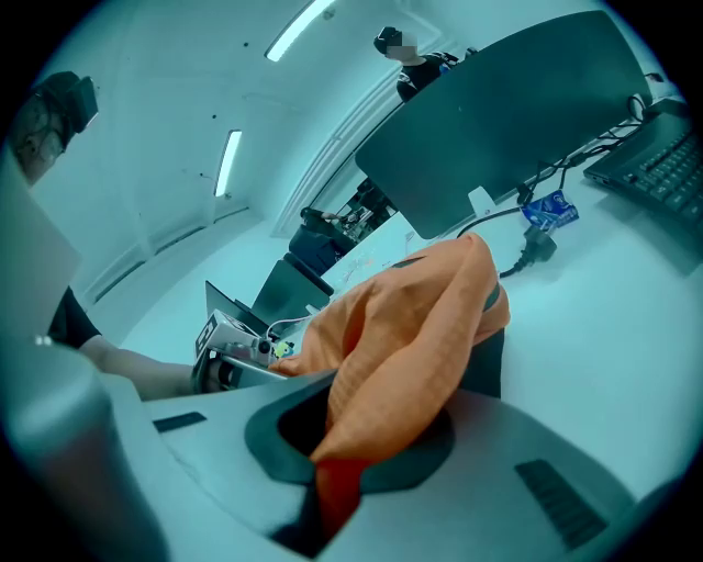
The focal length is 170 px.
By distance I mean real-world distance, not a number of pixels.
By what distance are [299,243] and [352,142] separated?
256.2 cm

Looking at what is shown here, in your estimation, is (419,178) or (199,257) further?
(199,257)

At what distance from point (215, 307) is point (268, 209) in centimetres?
373.0

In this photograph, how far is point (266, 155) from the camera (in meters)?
2.719

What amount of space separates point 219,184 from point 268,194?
1.489 m

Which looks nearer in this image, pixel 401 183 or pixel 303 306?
pixel 401 183

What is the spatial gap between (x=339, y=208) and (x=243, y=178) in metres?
2.247

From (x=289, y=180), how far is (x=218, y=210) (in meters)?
1.772

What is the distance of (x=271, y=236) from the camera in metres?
3.697

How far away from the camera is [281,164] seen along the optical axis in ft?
9.213

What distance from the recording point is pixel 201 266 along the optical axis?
246.2 centimetres

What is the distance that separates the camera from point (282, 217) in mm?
3368

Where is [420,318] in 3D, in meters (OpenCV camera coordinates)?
(0.037, 0.019, 0.087)

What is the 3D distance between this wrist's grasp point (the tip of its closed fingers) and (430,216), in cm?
32.7

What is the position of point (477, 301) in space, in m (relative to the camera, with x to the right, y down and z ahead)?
(0.063, 0.008, 0.073)

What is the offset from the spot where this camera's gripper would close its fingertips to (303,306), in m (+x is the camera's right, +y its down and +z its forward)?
(-0.201, 0.040, 0.572)

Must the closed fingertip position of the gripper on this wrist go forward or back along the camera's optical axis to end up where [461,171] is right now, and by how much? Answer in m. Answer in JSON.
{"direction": "forward", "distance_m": 0.128}

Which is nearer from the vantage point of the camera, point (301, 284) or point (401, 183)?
point (401, 183)

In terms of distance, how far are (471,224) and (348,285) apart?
41.1 centimetres

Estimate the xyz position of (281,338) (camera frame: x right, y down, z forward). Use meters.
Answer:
(-0.406, 0.306, 0.878)

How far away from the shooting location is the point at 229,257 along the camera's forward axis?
2.870m

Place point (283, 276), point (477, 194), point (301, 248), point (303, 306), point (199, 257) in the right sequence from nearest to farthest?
point (477, 194)
point (283, 276)
point (303, 306)
point (301, 248)
point (199, 257)

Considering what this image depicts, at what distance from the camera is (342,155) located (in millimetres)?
2695

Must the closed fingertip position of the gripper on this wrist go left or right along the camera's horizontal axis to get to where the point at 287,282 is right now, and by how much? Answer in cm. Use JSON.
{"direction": "left", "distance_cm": 24.3}

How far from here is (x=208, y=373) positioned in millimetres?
139

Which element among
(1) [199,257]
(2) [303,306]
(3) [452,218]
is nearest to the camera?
(3) [452,218]

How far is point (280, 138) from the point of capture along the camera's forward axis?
8.104 ft
